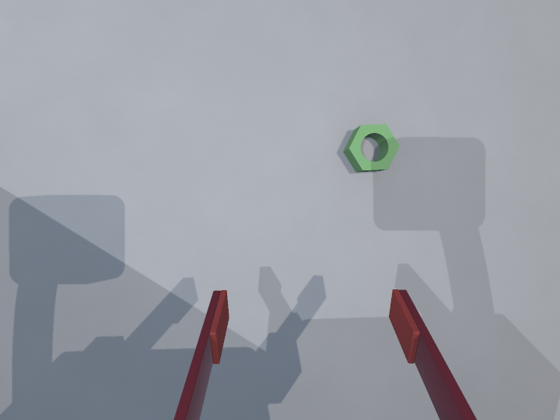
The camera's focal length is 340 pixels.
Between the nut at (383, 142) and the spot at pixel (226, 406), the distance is 7.2 inches.
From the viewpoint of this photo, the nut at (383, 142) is 7.9 inches away.
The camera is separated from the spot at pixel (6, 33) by 7.5 inches.
